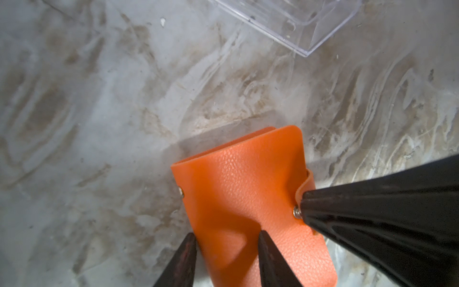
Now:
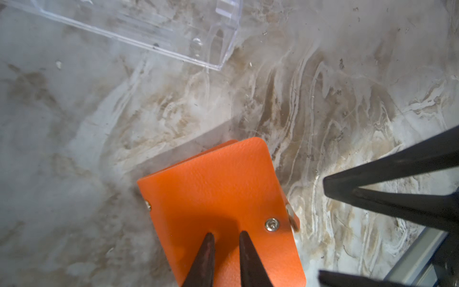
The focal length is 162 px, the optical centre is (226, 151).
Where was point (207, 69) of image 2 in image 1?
[294, 54]
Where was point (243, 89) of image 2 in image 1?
[324, 82]
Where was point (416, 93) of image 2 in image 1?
out of view
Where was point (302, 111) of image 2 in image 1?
[378, 118]
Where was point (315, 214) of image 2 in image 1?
hidden
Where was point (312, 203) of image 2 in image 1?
hidden
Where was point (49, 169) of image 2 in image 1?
[138, 122]
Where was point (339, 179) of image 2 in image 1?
moved
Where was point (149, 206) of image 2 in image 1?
moved
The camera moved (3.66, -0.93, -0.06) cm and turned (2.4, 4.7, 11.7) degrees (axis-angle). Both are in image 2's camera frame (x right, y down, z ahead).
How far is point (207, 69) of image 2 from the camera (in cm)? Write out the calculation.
In image 1: (294, 54)
Lens distortion: small, but non-square pixels can throw off triangulation
Depth by eye ≈ 11.3 cm
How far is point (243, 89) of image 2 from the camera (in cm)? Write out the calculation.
In image 1: (324, 82)
Lens distortion: small
With the camera's turn undone = (324, 82) rotated by (-2.4, -4.7, -11.7) degrees = (291, 76)
Shift in x = 291 − 243 = 48 px
Pixels from centre = 291 − 226 = 65 px
Depth = (focal length × move right − pixels from centre × move ahead) ÷ shift = (162 × 3.66 − 65 × (-0.06)) ÷ 48 = (592.92 − (-3.9)) ÷ 48 = 596.82 ÷ 48 = 12.4 cm
